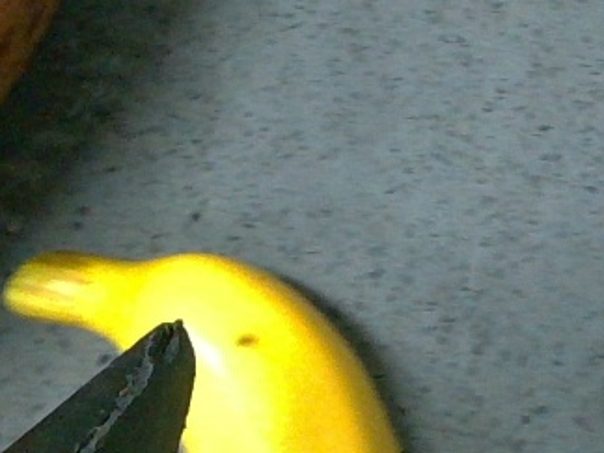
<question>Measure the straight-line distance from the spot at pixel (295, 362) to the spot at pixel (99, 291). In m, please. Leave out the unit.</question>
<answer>0.051</answer>
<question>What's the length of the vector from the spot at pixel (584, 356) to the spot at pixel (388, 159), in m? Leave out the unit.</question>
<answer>0.074</answer>
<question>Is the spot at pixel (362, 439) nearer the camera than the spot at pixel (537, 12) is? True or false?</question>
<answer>True.</answer>
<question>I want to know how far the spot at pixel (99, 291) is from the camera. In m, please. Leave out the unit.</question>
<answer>0.175</answer>
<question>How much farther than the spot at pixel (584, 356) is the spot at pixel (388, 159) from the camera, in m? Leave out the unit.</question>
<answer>0.030</answer>
